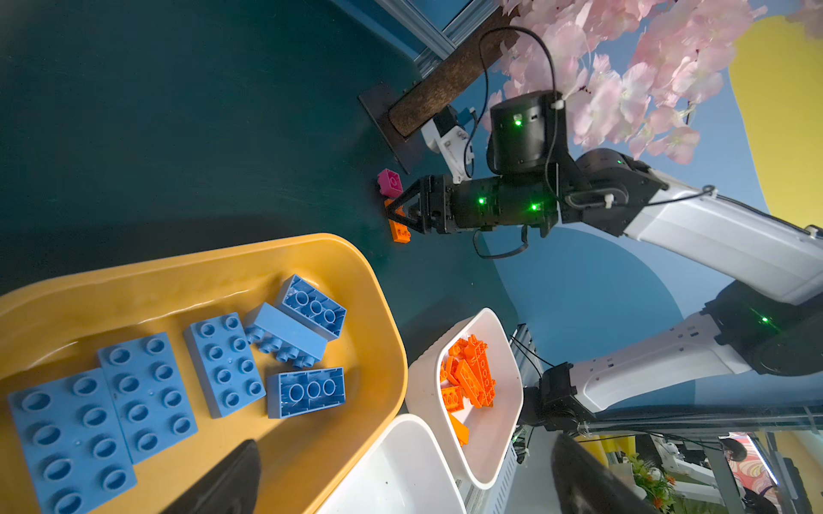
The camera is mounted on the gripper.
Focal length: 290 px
Left of the end effector or right of it, where's the light-blue plastic brick near (215, 338)? left
need to line the fingers up with the blue brick near (138, 365), which way, left or right? left
What is the distance between the camera and the blue brick near (138, 365) in centimeters? 16.9 cm
Measured only along the gripper's pointing direction, how far away from the fingertips is the light-blue plastic brick near (215, 338) in centimeters? 10.7 cm
